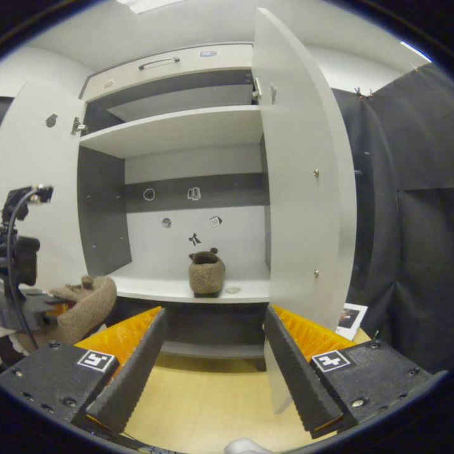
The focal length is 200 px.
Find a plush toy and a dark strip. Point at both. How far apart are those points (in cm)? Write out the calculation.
Plush toy: pixel (205, 270), depth: about 40.7 cm
Dark strip: pixel (236, 190), depth: about 64.3 cm
Offset in the image plane: about 26.0 cm
Depth offset = 64.3 - 40.7 = 23.6 cm
Total distance = sqrt(offset in the image plane^2 + depth offset^2) = sqrt(26.0^2 + 23.6^2) = 35.1 cm
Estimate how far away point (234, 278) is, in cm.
52.0
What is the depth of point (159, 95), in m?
0.462
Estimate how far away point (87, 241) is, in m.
0.468
